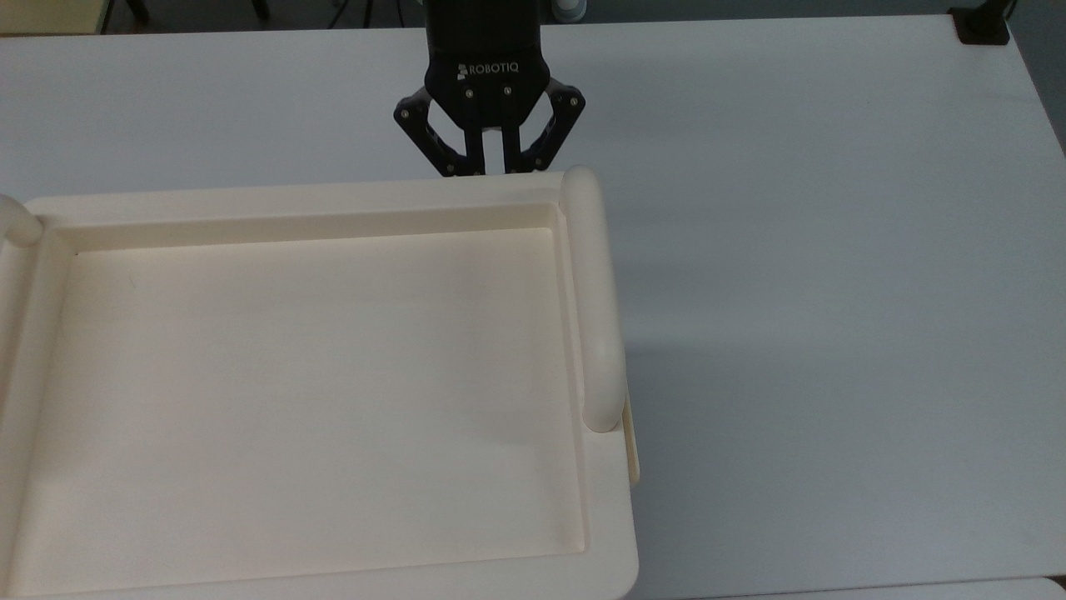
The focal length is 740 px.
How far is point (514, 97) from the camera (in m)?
0.488
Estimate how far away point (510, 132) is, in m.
0.501
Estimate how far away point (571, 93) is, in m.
0.497
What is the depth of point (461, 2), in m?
0.446
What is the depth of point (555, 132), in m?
0.507
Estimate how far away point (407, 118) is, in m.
0.498
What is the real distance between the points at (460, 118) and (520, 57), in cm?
5.6
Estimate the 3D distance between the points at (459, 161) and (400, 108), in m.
0.053
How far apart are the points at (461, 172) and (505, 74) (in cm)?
7.4
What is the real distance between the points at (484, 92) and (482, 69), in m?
0.014
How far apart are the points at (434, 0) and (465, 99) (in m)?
0.063
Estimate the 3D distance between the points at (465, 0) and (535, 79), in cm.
7.1
